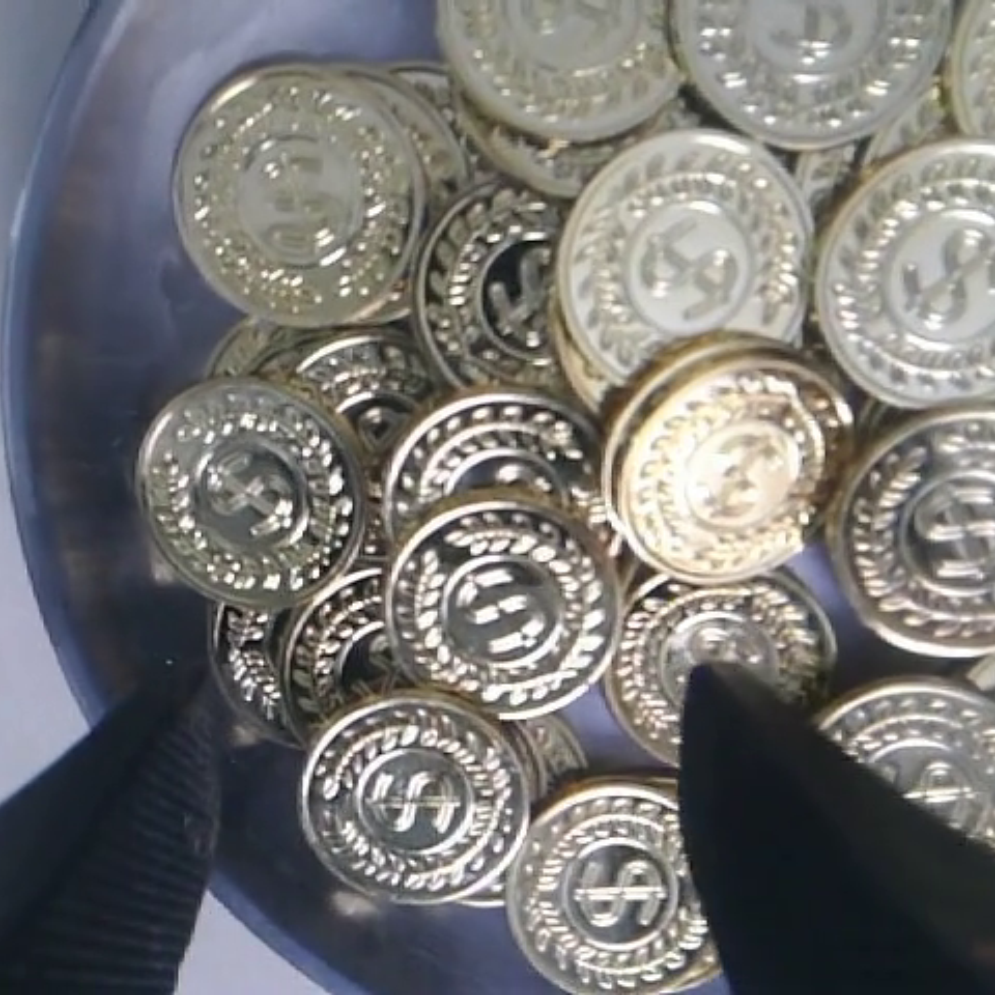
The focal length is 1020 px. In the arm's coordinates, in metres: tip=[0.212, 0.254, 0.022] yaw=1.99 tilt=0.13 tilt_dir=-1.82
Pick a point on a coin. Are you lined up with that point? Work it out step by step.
Coin: pixel (413, 782)
Where the gripper would land: (468, 639)
Offset right in the picture ≈ -0.008 m
Offset up in the picture ≈ -0.023 m
Picture right, in the arm's axes = (cos(yaw), sin(yaw)) = (cos(1.99), sin(1.99)) = (-0.407, 0.913)
Picture up, in the arm's axes = (-sin(yaw), cos(yaw)) = (-0.913, -0.407)
Move = offset right · picture right + offset up · picture up = -0.008 · (-0.407, 0.913) + (-0.023) · (-0.913, -0.407) = (0.024, 0.002) m
New position = tip + move = (0.212, 0.254) + (0.024, 0.002) = (0.236, 0.256) m
Length of the move = √(0.024² + 0.002²) = 0.024 m
Lined up (within 0.02 m)? 0.024 ≥ 0.02, so no
